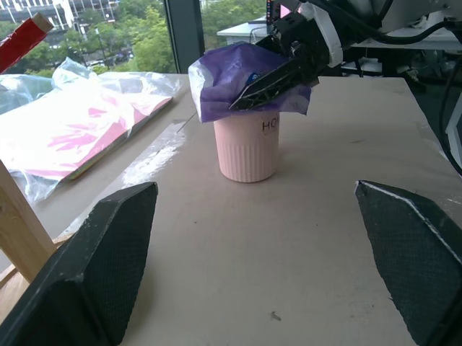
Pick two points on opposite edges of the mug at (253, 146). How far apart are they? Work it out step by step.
Real size: about 7.1 cm
Opposite edges: (217, 151), (278, 144)
Size in pixels = sqrt((278 - 217)^2 + (151 - 144)^2) = 61 px
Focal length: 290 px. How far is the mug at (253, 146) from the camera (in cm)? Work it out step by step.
Depth = focal length * real size / size in pixels = 290 * 7.1 / 61 = 33.8 cm
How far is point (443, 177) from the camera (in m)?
0.331
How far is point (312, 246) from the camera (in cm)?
26.3
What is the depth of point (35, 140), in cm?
43.0
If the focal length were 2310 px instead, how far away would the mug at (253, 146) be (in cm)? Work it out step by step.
Depth = focal length * real size / size in pixels = 2310 * 7.1 / 61 = 268.9 cm
